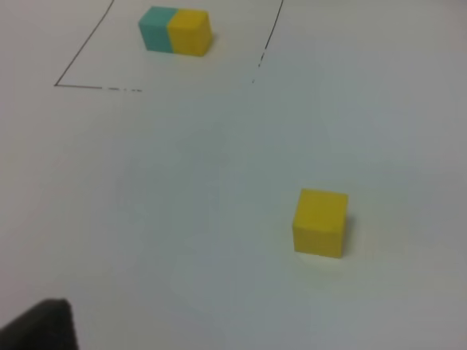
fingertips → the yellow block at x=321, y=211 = 27.7 centimeters
